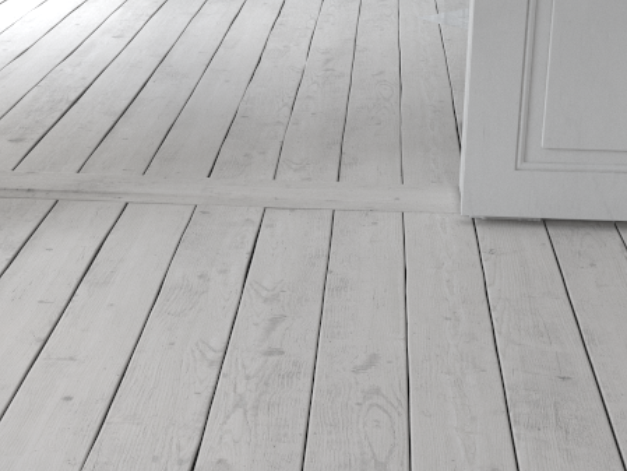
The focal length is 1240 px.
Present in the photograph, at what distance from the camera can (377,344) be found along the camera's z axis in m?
2.40

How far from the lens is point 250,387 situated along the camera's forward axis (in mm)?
2227

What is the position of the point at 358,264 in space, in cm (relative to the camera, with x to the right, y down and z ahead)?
(10, 7, 276)

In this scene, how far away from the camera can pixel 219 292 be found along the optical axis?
2.61 m

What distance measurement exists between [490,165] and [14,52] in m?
2.30

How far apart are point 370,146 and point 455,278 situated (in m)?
0.97

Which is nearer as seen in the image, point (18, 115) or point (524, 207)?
point (524, 207)

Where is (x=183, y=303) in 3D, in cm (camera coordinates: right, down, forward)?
(-27, 14, 256)

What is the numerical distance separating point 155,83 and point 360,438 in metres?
2.41

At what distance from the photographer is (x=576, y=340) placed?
2.42m

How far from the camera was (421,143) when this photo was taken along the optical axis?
362cm

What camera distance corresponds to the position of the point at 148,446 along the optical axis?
80.3 inches

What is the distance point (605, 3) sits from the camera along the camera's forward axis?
2786mm

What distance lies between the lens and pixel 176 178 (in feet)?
10.8

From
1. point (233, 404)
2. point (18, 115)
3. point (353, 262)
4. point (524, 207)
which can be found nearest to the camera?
point (233, 404)

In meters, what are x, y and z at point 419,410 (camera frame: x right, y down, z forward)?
(0.19, 0.30, 2.16)

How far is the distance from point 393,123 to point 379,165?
416 millimetres

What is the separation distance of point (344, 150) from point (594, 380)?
4.74 ft

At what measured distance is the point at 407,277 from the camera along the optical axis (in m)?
2.70

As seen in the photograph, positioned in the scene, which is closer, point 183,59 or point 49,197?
point 49,197

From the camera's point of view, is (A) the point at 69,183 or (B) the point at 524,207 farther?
(A) the point at 69,183

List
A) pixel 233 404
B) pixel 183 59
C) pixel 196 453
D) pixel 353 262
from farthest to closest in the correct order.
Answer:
pixel 183 59 → pixel 353 262 → pixel 233 404 → pixel 196 453

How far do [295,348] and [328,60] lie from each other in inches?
92.6
